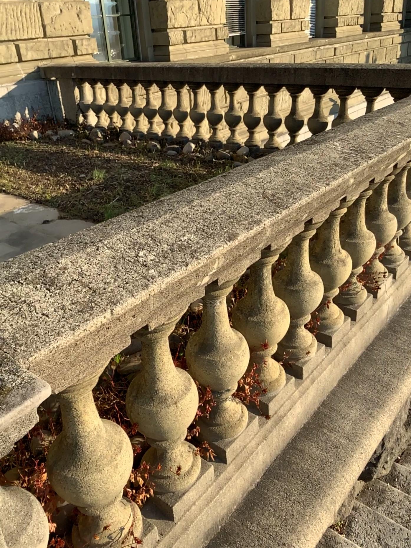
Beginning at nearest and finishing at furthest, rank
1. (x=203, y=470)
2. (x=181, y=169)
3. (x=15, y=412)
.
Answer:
(x=15, y=412) → (x=203, y=470) → (x=181, y=169)

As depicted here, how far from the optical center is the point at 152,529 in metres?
1.33

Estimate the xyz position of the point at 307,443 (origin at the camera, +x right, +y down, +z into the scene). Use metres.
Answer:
(0.40, 0.66, 1.84)

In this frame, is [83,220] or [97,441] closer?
[97,441]

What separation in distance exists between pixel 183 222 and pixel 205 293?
11.8 inches

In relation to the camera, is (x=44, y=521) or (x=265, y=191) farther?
(x=265, y=191)

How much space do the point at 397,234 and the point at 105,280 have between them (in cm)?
193

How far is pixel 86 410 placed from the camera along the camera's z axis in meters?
1.07

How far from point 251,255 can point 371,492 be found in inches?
72.7

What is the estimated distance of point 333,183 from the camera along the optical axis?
1.42m

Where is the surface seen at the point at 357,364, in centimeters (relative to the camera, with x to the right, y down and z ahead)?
(73, 44, 227)

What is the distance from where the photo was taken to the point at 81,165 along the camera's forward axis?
4.52 m

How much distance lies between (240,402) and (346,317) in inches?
30.1

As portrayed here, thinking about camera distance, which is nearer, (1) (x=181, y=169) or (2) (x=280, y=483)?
(2) (x=280, y=483)

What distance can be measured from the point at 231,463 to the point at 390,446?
5.90ft

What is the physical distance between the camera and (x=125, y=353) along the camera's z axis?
1.49 m

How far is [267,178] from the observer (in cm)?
133

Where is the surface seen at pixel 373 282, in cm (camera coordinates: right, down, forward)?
(85, 4, 237)

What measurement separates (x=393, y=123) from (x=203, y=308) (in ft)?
3.75

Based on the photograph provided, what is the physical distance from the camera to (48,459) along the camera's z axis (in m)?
1.11

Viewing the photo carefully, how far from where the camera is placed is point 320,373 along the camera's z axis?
6.53 feet

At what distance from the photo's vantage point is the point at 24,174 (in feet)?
14.4

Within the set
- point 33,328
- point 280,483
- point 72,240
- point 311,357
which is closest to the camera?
point 33,328
